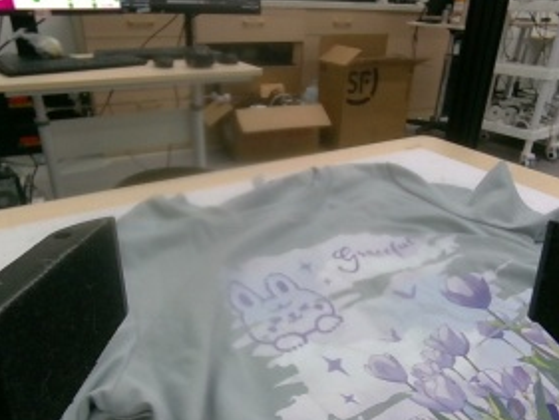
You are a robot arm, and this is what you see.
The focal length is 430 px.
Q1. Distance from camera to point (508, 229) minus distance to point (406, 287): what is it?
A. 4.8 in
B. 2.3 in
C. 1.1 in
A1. B

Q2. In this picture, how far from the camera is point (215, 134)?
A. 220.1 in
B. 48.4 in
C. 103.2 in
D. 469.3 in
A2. C

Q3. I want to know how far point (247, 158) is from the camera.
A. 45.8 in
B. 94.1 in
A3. B

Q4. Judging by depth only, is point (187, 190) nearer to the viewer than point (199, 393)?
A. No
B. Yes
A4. A

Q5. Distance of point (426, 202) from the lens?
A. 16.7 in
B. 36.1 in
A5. A

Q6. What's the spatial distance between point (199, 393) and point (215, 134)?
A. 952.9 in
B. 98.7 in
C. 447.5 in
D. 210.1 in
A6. B

